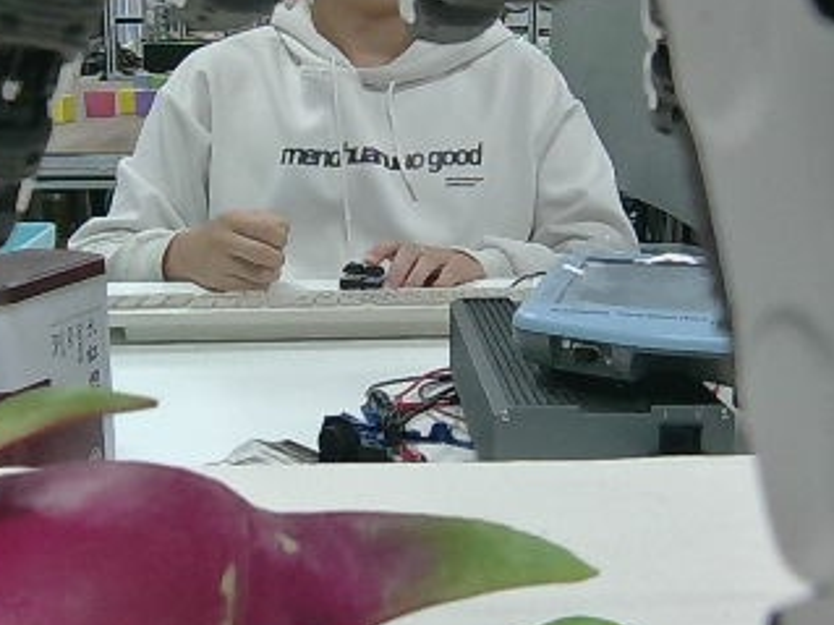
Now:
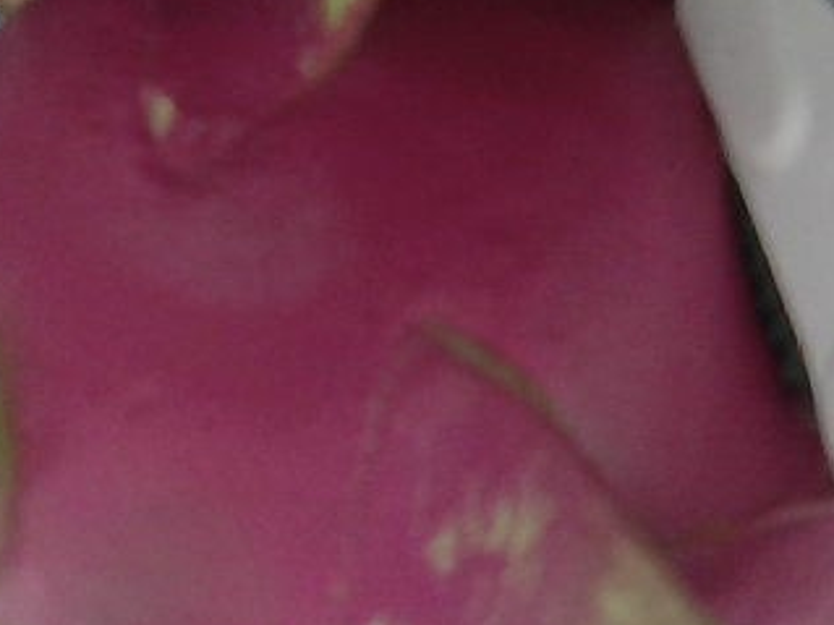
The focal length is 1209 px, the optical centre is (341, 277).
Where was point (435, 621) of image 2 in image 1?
moved
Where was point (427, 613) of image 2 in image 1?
moved
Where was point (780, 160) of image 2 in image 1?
moved
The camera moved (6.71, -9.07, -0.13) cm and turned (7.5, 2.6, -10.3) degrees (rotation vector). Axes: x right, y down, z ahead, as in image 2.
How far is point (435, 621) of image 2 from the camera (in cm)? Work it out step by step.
Same point in image 1: it moved, so can't triangulate
Depth ≈ 8.6 cm
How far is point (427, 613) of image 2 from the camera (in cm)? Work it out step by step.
Same point in image 1: it moved, so can't triangulate
Depth ≈ 8.6 cm
